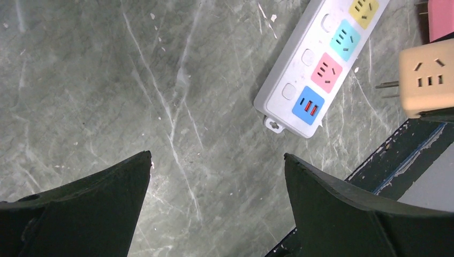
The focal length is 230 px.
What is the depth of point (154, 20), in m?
0.213
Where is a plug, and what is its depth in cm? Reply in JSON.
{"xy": [426, 61], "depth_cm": 19.5}
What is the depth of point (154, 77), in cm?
22.4
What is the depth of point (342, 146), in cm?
33.2
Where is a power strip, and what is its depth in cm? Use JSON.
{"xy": [336, 24], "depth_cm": 24.8}
